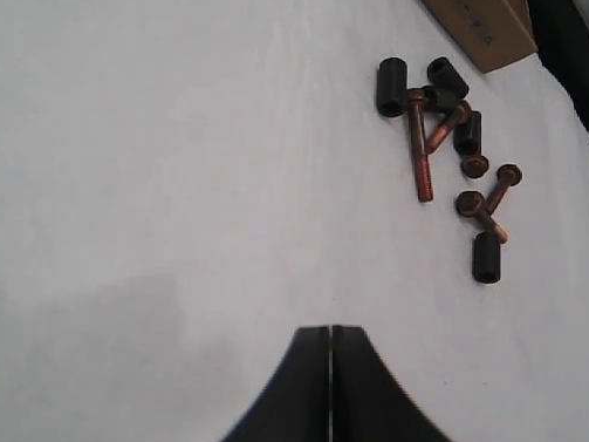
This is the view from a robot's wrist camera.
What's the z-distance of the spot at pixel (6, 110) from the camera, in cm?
19.2 centimeters
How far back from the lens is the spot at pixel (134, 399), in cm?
19.5 centimeters
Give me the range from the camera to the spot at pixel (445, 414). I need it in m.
0.324 meters
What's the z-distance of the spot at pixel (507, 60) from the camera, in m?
0.496 meters
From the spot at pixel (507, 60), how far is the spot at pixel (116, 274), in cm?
41.4 centimeters
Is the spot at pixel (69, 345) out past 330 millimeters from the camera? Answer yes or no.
no
